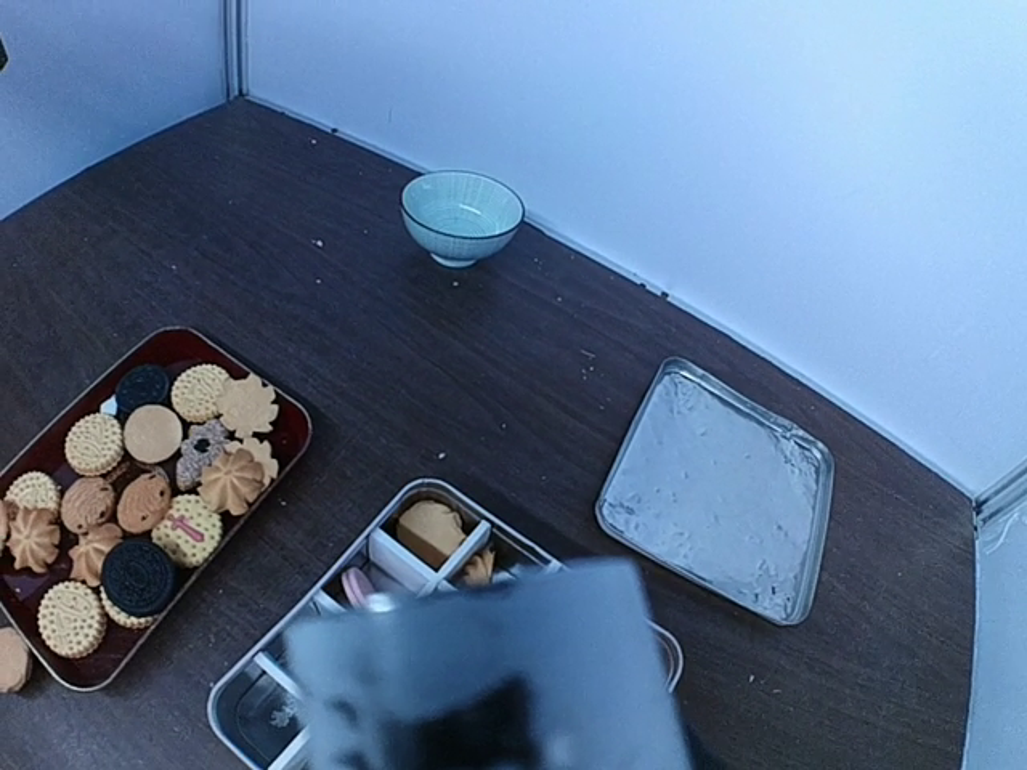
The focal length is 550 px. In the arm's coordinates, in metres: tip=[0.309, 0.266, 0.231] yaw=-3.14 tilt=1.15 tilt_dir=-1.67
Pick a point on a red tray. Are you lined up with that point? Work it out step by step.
Red tray: at (172, 348)
Spot straight below the gripper: (443, 740)
Error right in the image ≈ -0.234 m
Error up in the image ≈ 0.237 m
Image right, in the arm's axes = (cos(yaw), sin(yaw)) = (cos(-3.14), sin(-3.14)) = (-1.000, -0.002)
Image up, in the arm's axes = (-sin(yaw), cos(yaw)) = (0.002, -1.000)
Move = error right · image right + error up · image up = -0.234 · (-1.000, -0.002) + 0.237 · (0.002, -1.000) = (0.234, -0.237) m
New position = tip + move = (0.309, 0.266) + (0.234, -0.237) = (0.543, 0.029) m
Length of the move = √(0.234² + (-0.237)²) = 0.333 m
Lined up (within 0.02 m)? 0.333 ≥ 0.02, so no
